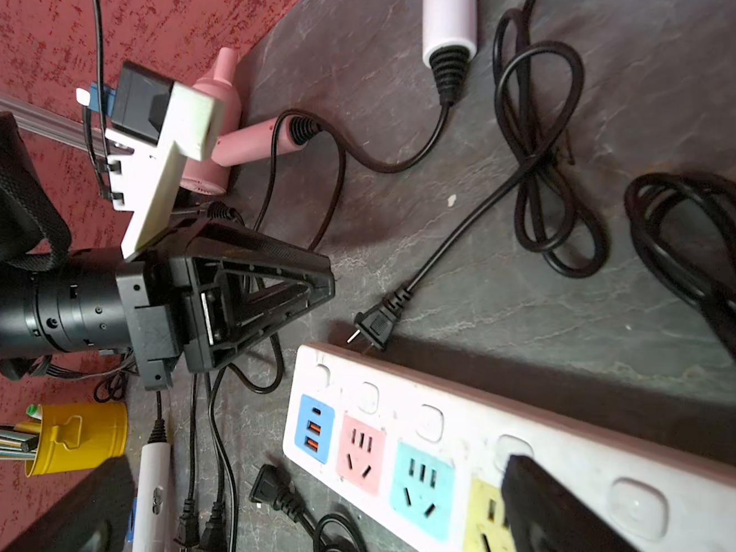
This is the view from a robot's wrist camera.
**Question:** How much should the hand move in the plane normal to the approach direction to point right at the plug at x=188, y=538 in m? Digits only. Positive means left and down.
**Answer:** +0.133, +0.311

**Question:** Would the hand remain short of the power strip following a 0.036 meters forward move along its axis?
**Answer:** yep

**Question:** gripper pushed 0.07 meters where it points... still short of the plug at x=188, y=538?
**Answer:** yep

